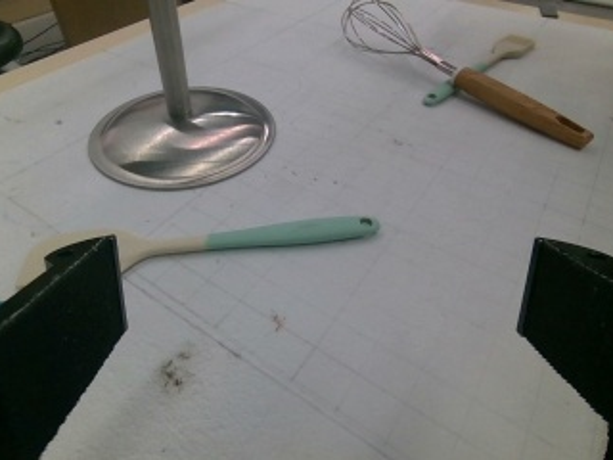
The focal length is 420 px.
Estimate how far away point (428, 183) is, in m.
0.295
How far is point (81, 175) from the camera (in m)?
0.300
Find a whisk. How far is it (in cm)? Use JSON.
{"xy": [376, 31], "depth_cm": 49.2}
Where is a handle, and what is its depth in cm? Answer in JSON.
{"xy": [523, 110], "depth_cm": 33.9}
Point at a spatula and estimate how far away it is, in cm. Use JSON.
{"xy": [328, 229], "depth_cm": 25.3}
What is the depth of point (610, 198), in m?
0.283
